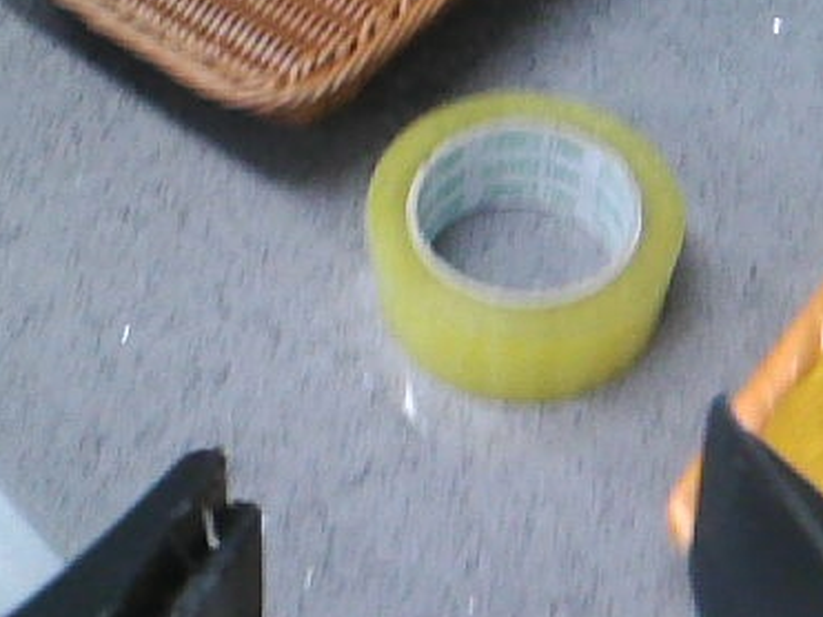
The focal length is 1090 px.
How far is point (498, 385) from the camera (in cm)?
37.9
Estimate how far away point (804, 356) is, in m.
0.313
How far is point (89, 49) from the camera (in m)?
0.492
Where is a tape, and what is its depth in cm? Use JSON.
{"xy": [495, 149], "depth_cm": 41.3}
